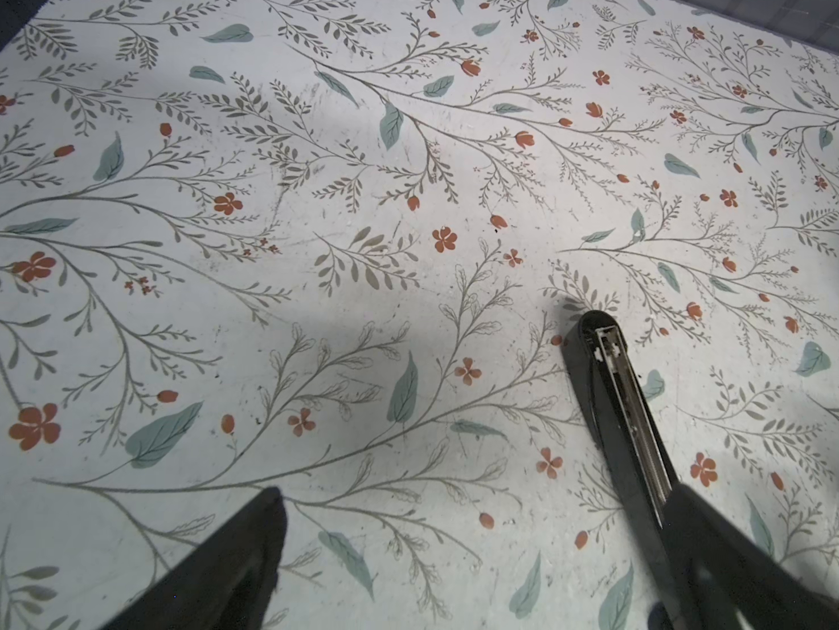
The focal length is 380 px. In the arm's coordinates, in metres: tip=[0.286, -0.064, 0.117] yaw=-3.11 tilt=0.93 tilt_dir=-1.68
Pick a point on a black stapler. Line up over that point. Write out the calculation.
Black stapler: at (625, 419)
Where the gripper would land: (431, 500)
Error right in the picture: about 0.093 m
Error up in the picture: about 0.033 m
Picture right, in the arm's axes = (cos(yaw), sin(yaw)) = (cos(-3.11), sin(-3.11)) = (-1.000, -0.032)
Picture up, in the arm's axes = (-sin(yaw), cos(yaw)) = (0.032, -1.000)
Move = error right * picture right + error up * picture up = 0.093 * (-1.000, -0.032) + 0.033 * (0.032, -1.000) = (-0.092, -0.036) m
New position = tip + move = (0.286, -0.064) + (-0.092, -0.036) = (0.194, -0.100) m
Distance to move = sqrt((-0.092)^2 + (-0.036)^2) = 0.099 m
Lined up before the move (within 0.02 m)? 0.099 >= 0.02, so no
